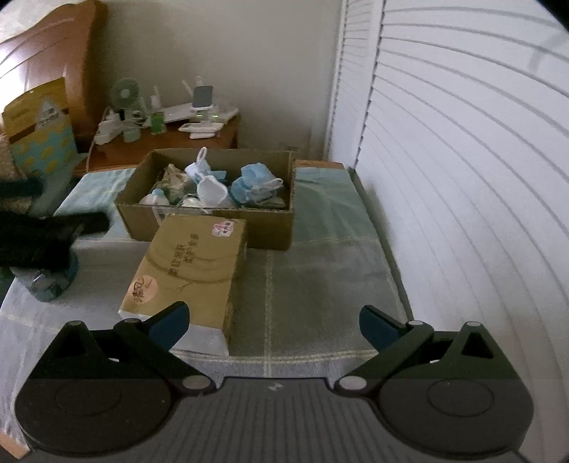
### I wonder if pixel x=302, y=363 is further away from the camera than pixel x=92, y=206.
no

### Give the depth of the open cardboard box seen at x=270, y=227 relative to the camera. (Unit: inches)
11.7

### Looking at this photo, is the bed seen at x=320, y=256 or the tan tissue pack seen at x=192, y=271 farther from where the picture was taken?
bed

### Which is at a greater distance from the camera, pixel x=404, y=282 or pixel x=495, y=283?
pixel x=404, y=282

### Which of pixel x=276, y=134 and pixel x=192, y=255 is the camera farther from?
pixel x=276, y=134

### camera to pixel x=464, y=332 distance pls
(Unit: inches)
2.8

### Roughly how far is the open cardboard box seen at x=270, y=227 from the bed seen at x=320, y=256 in the actual scene (inches)?
2.8

